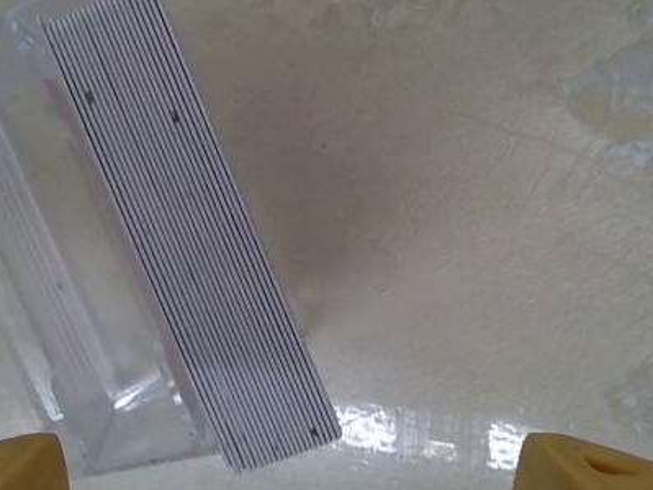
Measured from the camera, the spot at 169,154 is 10.6 cm away.
Ranking the spot at 187,310 and the spot at 326,343 by depth, the farther comes out as the spot at 326,343.
The distance from the camera to the spot at 226,169 is 10.6 cm.
The photo places the spot at 56,474 at a depth of 9.1 cm.
From the camera's viewpoint, the farther of the spot at 323,418 and the spot at 478,222 is the spot at 478,222.
As the crow flies, the spot at 169,154 to the spot at 226,169 is 1.0 cm.
